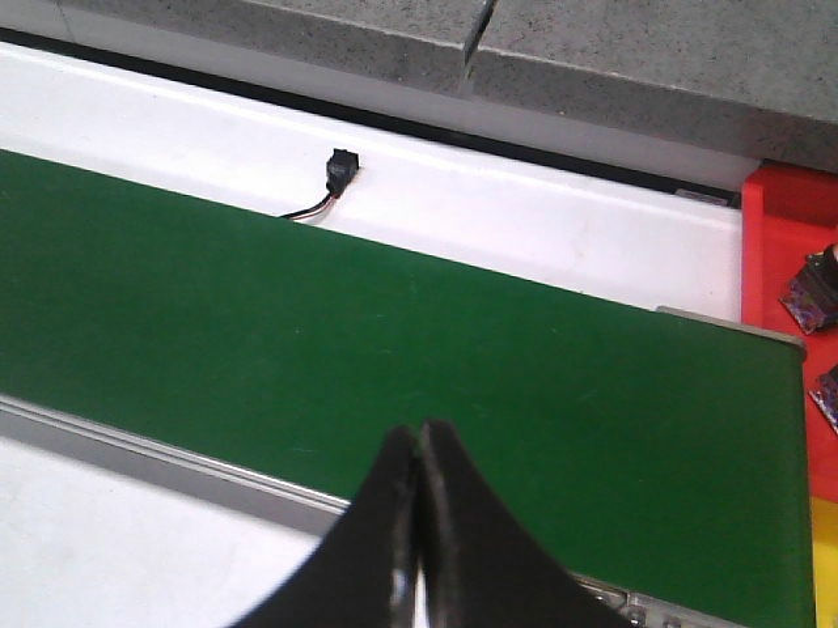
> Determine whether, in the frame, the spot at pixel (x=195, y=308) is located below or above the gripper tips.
above
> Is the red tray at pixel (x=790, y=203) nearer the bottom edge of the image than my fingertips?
no
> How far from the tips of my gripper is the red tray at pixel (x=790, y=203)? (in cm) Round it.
45cm
